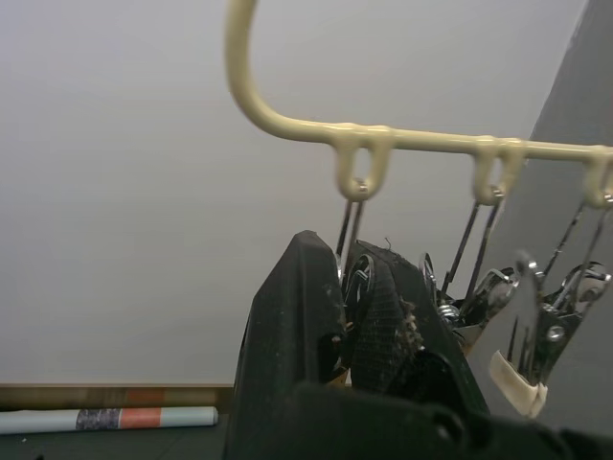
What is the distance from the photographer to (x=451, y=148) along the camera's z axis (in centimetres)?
14.3

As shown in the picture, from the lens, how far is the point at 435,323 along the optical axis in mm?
69

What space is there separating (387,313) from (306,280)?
17 millimetres

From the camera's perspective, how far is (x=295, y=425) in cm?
4.6

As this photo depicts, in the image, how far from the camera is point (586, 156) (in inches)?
6.13

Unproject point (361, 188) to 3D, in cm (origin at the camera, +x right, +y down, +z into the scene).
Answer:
(1.9, -1.4, 12.7)

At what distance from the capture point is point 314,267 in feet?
0.25

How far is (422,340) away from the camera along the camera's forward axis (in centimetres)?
6.4

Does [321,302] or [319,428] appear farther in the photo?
[321,302]

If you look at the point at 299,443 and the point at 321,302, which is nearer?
the point at 299,443

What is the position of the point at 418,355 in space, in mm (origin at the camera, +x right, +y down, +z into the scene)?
(19, 21, 64)

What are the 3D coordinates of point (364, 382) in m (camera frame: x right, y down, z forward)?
(0.011, 0.030, 0.072)

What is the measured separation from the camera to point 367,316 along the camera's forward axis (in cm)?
7.8

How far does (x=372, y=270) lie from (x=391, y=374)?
2.4 cm

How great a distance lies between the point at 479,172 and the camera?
15.0 cm

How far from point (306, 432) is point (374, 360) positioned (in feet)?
0.10

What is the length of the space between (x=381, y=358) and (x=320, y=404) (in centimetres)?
2.4

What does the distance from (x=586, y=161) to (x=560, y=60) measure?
2.710 feet

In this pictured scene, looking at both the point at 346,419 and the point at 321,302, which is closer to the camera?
the point at 346,419

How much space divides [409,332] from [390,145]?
0.07 m

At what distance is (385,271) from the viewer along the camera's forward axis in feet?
0.26
